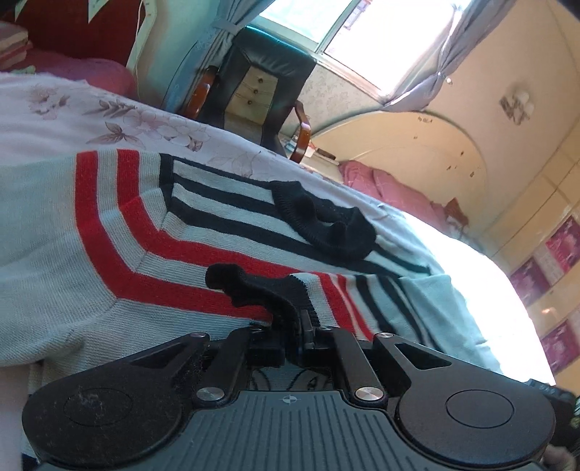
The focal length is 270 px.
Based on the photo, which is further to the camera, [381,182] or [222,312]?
[381,182]

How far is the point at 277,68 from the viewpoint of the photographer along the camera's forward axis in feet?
3.808

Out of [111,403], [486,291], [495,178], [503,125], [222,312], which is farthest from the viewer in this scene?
[495,178]

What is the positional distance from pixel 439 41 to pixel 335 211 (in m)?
1.707

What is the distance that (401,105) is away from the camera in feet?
4.668

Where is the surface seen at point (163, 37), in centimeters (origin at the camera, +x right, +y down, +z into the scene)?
(-66.3, -113.0, 98.5)

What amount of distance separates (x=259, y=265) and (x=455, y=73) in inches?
76.19

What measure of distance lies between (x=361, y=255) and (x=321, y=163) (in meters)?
1.339

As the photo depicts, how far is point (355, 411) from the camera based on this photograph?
5.7cm

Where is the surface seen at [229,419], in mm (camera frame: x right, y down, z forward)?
(-14, 39, 55)

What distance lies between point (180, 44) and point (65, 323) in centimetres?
154.0

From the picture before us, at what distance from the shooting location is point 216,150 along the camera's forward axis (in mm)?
286

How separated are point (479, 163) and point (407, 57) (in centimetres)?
112.6

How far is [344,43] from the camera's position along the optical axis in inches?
47.64

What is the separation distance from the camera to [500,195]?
6.865ft

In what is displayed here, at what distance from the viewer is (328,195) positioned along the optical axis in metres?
0.361

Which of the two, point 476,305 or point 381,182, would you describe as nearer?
point 476,305

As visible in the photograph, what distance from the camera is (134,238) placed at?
0.175 m

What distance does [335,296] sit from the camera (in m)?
0.244

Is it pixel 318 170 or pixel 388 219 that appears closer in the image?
pixel 388 219

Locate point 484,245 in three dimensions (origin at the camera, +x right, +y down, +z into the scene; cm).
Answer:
(217.1, -8.2, 248.0)

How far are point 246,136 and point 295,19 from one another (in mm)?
780

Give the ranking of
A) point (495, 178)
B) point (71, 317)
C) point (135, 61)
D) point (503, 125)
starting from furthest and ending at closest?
point (495, 178), point (503, 125), point (135, 61), point (71, 317)
